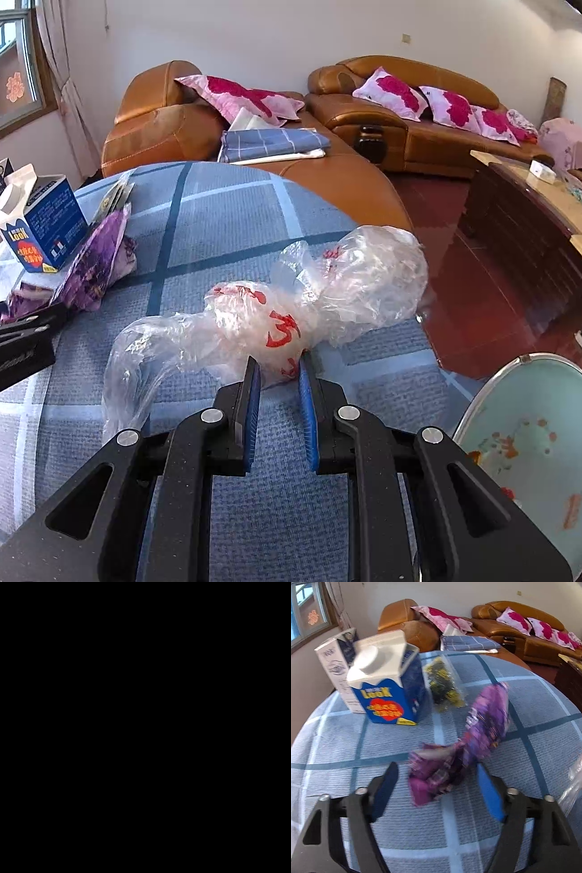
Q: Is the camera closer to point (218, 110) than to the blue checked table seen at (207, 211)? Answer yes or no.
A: No.
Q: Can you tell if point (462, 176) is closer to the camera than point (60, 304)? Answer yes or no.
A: No.
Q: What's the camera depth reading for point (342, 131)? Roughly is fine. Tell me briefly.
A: About 54 inches.
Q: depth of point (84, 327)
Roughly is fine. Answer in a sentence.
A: I'd estimate 6 inches.
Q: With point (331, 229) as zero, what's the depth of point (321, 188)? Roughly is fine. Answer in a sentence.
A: Point (321, 188) is farther by 21 inches.
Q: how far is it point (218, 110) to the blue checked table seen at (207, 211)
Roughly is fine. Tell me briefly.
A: Best guess: 44 inches.
